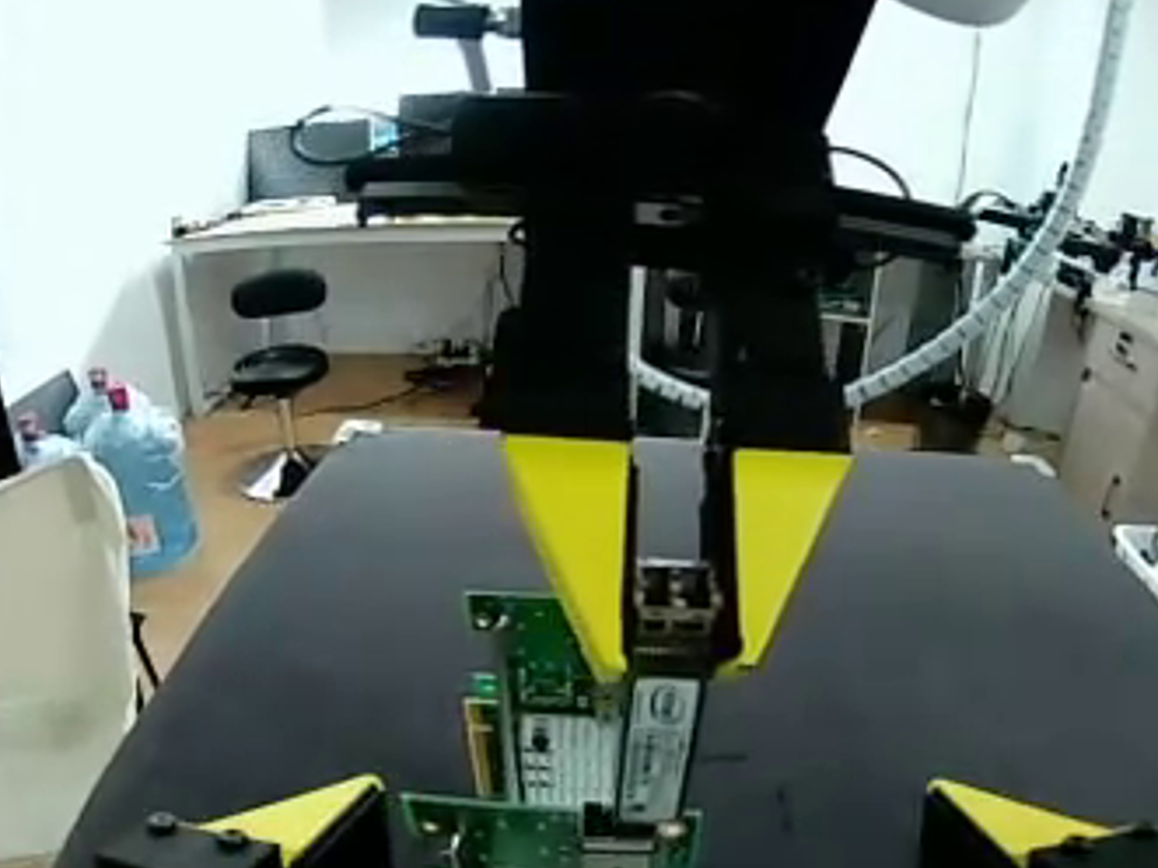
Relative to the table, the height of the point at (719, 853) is 0 millimetres.
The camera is 279 millimetres above the table.
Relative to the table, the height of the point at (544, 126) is 278 millimetres.
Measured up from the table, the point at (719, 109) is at 284 millimetres.
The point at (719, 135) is 278 millimetres above the table.
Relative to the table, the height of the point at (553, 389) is 228 millimetres.
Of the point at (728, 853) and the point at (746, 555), the point at (728, 853) is lower.
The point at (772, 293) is 243 millimetres above the table.
